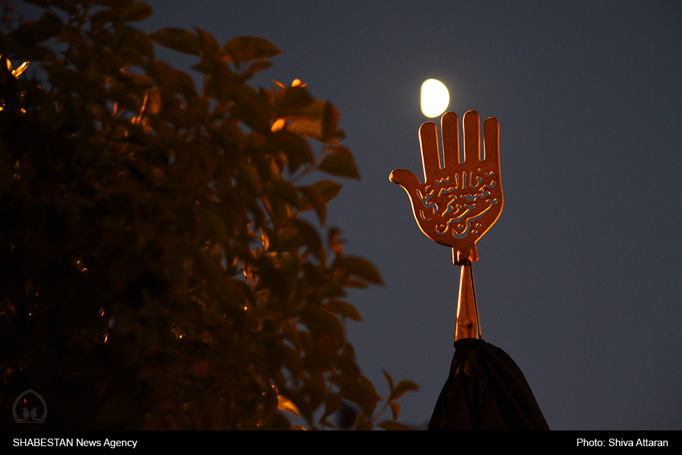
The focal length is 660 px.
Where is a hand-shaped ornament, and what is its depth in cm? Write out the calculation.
Location: (457, 198)
Opposite edges: (453, 112), (465, 338)
Apparent span = sqrt((465 - 453)^2 + (338 - 112)^2) = 226 px
Actual span: about 36.4 cm
Distance from the camera = focal length * actual span / apparent span = 660 * 36.4 / 226 = 106.3 cm
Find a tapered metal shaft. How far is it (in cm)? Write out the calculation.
Location: (467, 307)
Opposite edges: (466, 262), (468, 338)
Apparent span = sqrt((468 - 466)^2 + (338 - 262)^2) = 76 px
Actual span: about 11.3 cm
Distance from the camera = focal length * actual span / apparent span = 660 * 11.3 / 76 = 98.1 cm
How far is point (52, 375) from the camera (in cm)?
60.1
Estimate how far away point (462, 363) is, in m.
0.902
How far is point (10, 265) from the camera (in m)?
0.594
